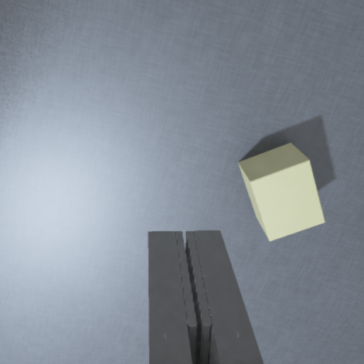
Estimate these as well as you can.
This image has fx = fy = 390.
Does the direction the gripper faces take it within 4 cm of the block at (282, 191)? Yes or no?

no

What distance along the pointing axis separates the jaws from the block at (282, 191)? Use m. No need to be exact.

0.13 m

